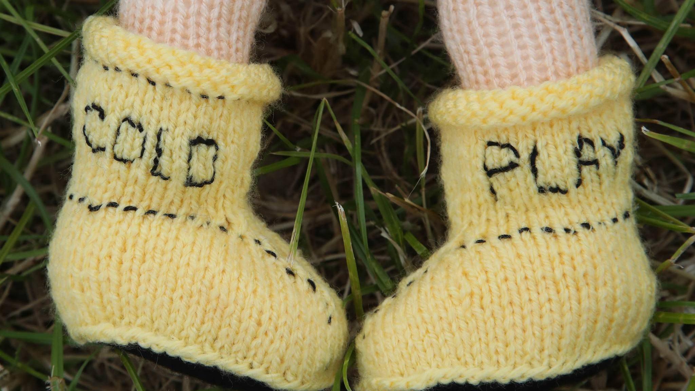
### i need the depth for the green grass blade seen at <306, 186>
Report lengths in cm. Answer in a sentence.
Seen from the camera, the green grass blade seen at <306, 186> lies at a depth of 22.9 cm.

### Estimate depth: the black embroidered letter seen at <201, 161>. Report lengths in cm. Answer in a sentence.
Seen from the camera, the black embroidered letter seen at <201, 161> lies at a depth of 21.0 cm.

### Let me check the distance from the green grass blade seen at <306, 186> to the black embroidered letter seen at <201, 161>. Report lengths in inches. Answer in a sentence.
The distance from the green grass blade seen at <306, 186> to the black embroidered letter seen at <201, 161> is 1.3 in.

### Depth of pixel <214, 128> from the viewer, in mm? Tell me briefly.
In camera coordinates, pixel <214, 128> has a depth of 209 mm.

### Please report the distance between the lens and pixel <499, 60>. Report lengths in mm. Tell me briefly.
The depth of pixel <499, 60> is 207 mm.

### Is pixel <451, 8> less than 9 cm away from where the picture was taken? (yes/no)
no

